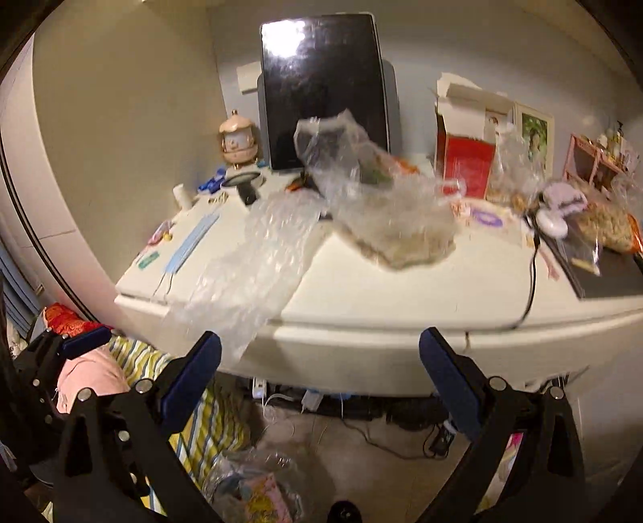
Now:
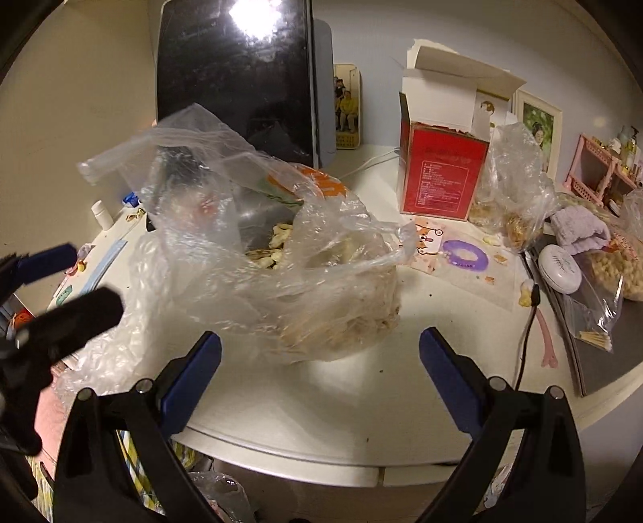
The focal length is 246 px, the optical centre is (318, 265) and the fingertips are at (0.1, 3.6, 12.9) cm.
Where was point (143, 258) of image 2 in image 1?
[267, 214]
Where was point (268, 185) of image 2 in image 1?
[374, 164]
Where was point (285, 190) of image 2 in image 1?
[384, 168]
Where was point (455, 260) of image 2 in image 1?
[481, 220]
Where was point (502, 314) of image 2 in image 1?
[516, 249]
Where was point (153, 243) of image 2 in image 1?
[275, 203]
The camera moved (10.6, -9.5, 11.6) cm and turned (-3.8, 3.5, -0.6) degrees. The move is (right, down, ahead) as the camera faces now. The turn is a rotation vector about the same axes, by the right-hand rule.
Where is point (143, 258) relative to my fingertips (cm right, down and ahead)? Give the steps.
In image 1: (267, 214)
Lens distortion: too large to triangulate
Estimated depth ≈ 22.5 cm
Right of the camera ≈ -19.6 cm
Down from the camera ≈ -0.8 cm
From the fingertips = (right, down, depth) − fingertips = (-19.6, -0.8, 22.5) − (0.1, 3.6, 12.9) = (-19.7, -4.4, 9.6) cm
Would closing now pinch that exact spot? no
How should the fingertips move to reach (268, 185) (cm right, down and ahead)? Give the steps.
In image 1: (374, 164)
Lens distortion: too large to triangulate
Estimated depth ≈ 20.2 cm
Right of the camera ≈ -4.4 cm
Down from the camera ≈ -6.9 cm
From the fingertips = (right, down, depth) − fingertips = (-4.4, -6.9, 20.2) − (0.1, 3.6, 12.9) = (-4.5, -10.5, 7.3) cm
Would closing now pinch that exact spot? no
